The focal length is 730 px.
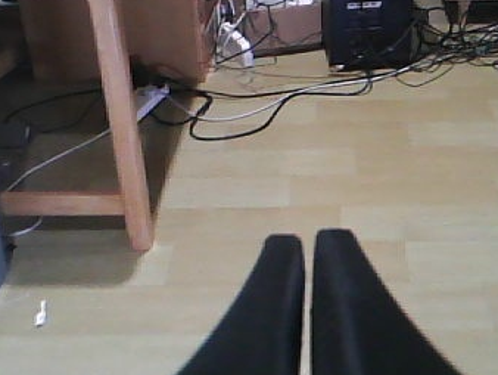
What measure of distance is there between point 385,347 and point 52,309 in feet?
4.78

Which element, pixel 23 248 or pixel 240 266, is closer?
pixel 240 266

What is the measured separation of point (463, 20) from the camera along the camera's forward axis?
2.45 meters

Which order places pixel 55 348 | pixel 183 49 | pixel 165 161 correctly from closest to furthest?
pixel 55 348
pixel 165 161
pixel 183 49

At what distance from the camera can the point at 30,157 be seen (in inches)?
75.83

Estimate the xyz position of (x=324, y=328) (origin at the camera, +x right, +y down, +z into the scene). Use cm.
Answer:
(1.0, 1.8, 9.8)

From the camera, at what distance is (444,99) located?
2051 millimetres

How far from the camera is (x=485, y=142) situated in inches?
72.76

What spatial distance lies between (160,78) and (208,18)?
0.803ft

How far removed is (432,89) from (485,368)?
1035 mm

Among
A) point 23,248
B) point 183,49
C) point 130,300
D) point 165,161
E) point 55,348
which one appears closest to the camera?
point 55,348

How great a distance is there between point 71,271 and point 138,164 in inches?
10.47

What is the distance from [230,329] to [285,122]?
1.92 meters

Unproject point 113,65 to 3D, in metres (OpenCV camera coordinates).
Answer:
(-0.249, -0.225, 1.354)

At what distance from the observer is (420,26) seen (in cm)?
238.8

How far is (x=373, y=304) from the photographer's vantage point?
0.306ft

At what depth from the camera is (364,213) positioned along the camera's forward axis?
1.64 metres

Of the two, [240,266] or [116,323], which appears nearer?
[116,323]

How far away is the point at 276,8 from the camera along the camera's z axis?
2.29 meters

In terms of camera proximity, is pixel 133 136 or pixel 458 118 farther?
pixel 458 118

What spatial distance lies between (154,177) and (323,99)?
1.885ft

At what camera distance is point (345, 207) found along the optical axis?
65.75 inches

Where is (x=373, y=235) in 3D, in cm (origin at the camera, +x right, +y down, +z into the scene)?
(27.0, 10.5, 158.2)
